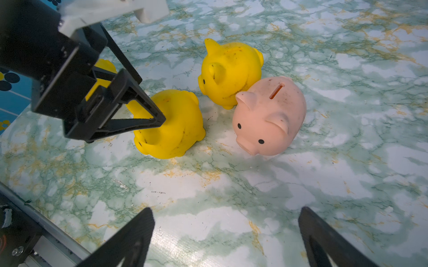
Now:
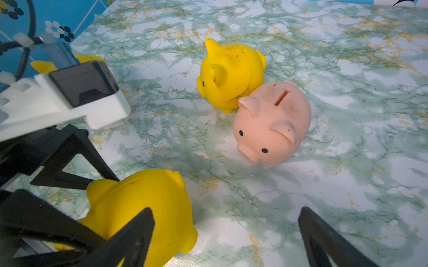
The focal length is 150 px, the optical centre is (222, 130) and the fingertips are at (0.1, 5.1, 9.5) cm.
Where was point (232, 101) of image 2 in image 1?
[231, 97]
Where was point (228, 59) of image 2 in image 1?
[226, 57]
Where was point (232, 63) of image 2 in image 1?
[230, 60]
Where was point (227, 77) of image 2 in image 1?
[226, 74]
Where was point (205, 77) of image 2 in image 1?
[205, 75]
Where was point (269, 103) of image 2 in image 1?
[264, 96]
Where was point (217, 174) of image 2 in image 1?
[219, 166]
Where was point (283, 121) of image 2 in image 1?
[278, 113]
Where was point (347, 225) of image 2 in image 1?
[343, 212]
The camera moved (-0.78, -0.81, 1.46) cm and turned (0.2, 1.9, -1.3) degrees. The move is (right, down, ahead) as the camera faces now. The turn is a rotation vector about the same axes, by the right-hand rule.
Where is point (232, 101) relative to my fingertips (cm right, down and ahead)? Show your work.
Same point in image 1: (231, 97)
Lens distortion: small
Corrected for the turn = (231, 97) rotated by (-0.2, -1.9, 1.3) degrees = (227, 98)
Shift in x = 227 - 232 = -5 px, too small to triangulate
Depth ≈ 24.9 cm
Right of the camera ≈ 1.7 cm
Down from the camera ≈ -4.5 cm
Offset = (right, down, depth) - fingertips = (1.7, -4.5, 24.9) - (0.1, 5.1, 9.5) = (1.6, -9.6, 15.4) cm
Between the fingers? no
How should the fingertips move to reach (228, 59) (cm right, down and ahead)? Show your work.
Same point in image 1: (226, 57)
Lens distortion: small
Corrected for the turn = (226, 57) rotated by (-0.2, -1.9, 1.3) degrees = (223, 58)
Shift in x = 223 - 228 = -5 px, too small to triangulate
Depth ≈ 22.9 cm
Right of the camera ≈ 0.9 cm
Down from the camera ≈ -10.3 cm
Offset = (right, down, depth) - fingertips = (0.9, -10.3, 22.9) - (0.1, 5.1, 9.5) = (0.8, -15.4, 13.4) cm
Between the fingers? no
